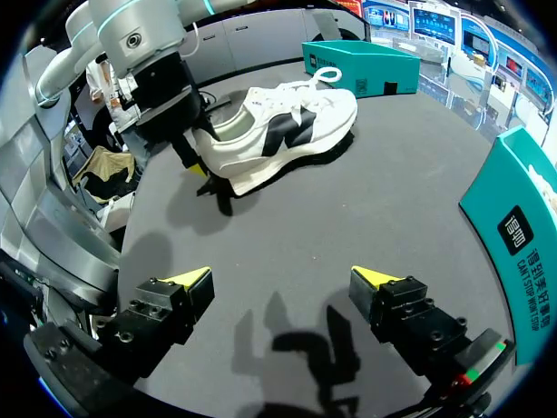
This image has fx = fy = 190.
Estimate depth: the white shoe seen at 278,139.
26.1 cm
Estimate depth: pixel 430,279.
17.3 cm
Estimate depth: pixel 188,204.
32.4 cm
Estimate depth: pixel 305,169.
31.8 cm
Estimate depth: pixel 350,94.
28.0 cm
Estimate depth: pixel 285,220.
26.8 cm
